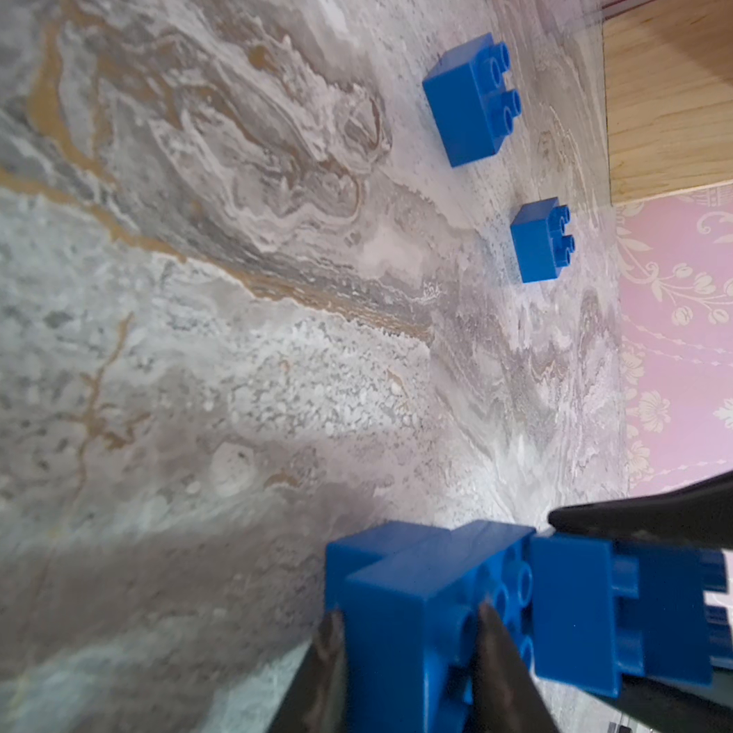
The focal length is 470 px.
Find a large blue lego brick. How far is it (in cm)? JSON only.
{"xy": [622, 616], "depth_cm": 11.8}
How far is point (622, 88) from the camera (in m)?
0.54
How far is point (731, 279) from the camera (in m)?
0.58
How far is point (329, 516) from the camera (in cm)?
11.8
